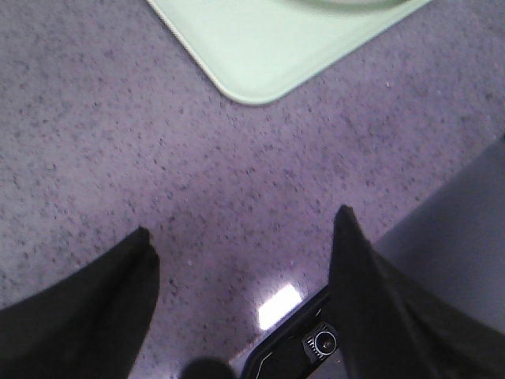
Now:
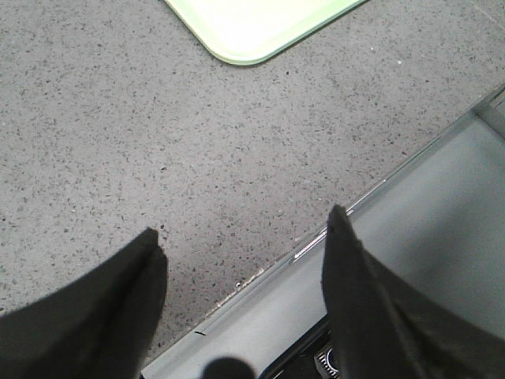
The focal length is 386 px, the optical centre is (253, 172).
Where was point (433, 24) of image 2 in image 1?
[450, 56]
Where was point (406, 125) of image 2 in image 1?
[420, 169]
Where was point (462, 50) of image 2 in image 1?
[479, 86]
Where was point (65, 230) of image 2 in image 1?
hidden
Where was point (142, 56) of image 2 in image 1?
[150, 92]
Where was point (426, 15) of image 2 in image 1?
[443, 46]
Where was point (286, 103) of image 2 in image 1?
[299, 144]
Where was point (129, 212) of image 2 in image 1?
hidden
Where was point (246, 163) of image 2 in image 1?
[258, 211]
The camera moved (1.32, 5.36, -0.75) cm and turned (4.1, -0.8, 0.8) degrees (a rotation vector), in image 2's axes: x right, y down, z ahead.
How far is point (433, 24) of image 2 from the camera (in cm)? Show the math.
Same point in image 1: (450, 56)
Lens distortion: small
Corrected for the turn = (450, 56) rotated by (-4.1, 0.8, -0.8) degrees = (452, 82)
Disparity in y = 82 − 24 = 58 px
Pixels from centre = 82 − 172 = -90 px
Depth = (focal length × move down − pixels from centre × move ahead) ÷ disparity = (386 × 5.36 − (-90) × (-0.75)) ÷ 58 = (2068.96 − 67.5) ÷ 58 = 2001.46 ÷ 58 = 34.5 cm
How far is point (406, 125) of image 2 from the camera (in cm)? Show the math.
Same point in image 1: (420, 169)
Lens distortion: small
Corrected for the turn = (420, 169) rotated by (-4.1, 0.8, -0.8) degrees = (427, 194)
Disparity in y = 194 − 125 = 69 px
Pixels from centre = 194 − 172 = 22 px
Depth = (focal length × move down − pixels from centre × move ahead) ÷ disparity = (386 × 5.36 − 22 × (-0.75)) ÷ 69 = (2068.96 − (-16.5)) ÷ 69 = 2085.46 ÷ 69 = 30.2 cm
